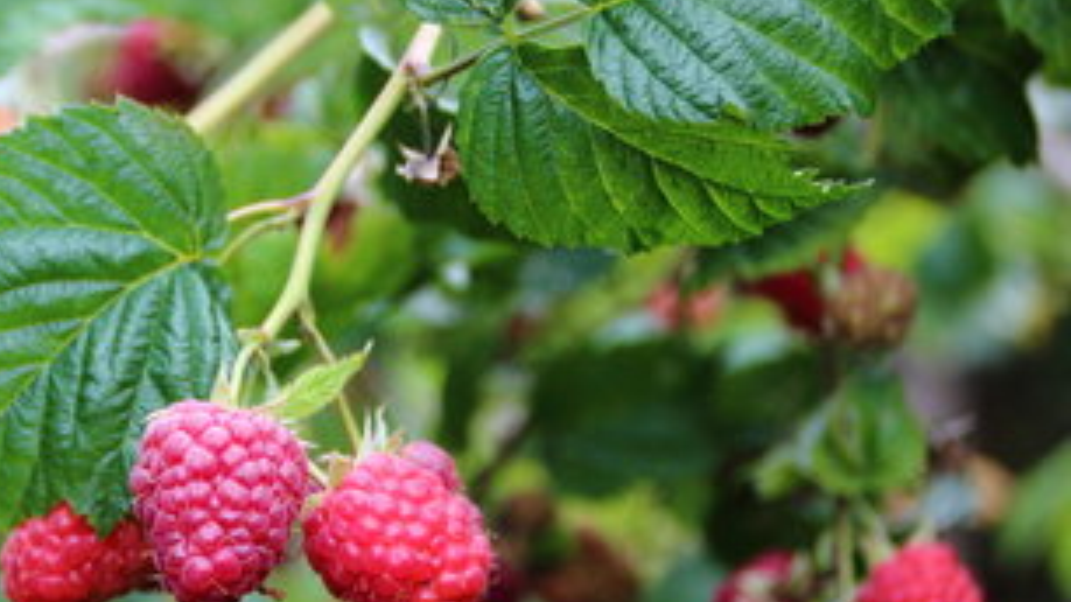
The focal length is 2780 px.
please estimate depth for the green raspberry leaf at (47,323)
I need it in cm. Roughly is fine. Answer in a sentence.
Along the camera's viewing axis, the green raspberry leaf at (47,323) is 29 cm out.

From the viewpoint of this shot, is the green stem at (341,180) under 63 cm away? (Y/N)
Y.

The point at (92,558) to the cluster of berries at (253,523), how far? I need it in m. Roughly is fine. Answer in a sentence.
The distance of the point at (92,558) from the cluster of berries at (253,523) is about 0.03 m.

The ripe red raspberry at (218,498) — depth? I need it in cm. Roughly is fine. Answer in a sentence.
From where the picture was taken, the ripe red raspberry at (218,498) is about 26 cm away.

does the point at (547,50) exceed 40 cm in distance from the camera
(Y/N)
N.

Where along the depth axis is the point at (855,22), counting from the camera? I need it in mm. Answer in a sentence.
Relative to the camera, the point at (855,22) sits at a depth of 274 mm.

